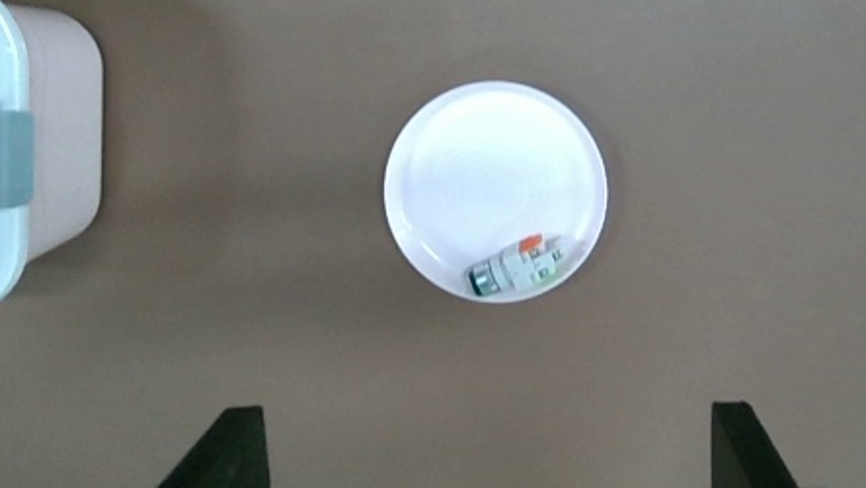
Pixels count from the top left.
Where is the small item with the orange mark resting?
It's on the round white plate.
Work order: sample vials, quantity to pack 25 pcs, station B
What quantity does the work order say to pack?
The work order says to pack 25 pcs.
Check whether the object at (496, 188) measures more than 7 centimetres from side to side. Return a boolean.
True
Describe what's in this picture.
A round white plate with a small white, orange and green cylindrical item on it sits on a brownish-grey surface, with part of a white container with light blue trim at the left and two dark gripper fingers at the bottom.
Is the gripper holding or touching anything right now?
No, the fingers are open with nothing between them.
